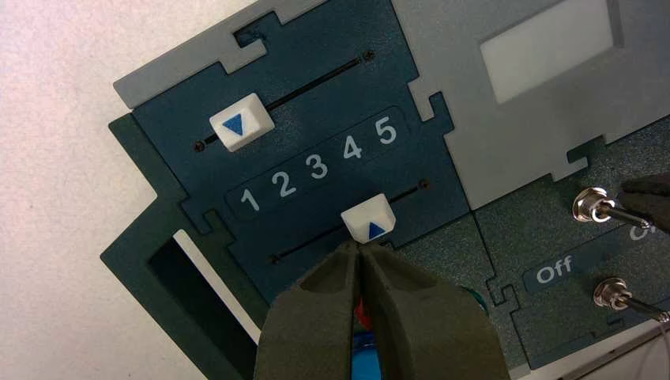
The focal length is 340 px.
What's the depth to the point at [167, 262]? 15.3 cm
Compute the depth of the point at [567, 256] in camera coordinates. 16.3 cm
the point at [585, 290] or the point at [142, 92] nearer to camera the point at [142, 92]
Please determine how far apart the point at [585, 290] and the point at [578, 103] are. 9.7 cm
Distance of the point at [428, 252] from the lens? 15.5 cm
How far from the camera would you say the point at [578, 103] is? 13.9 cm
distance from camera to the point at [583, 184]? 15.2 cm
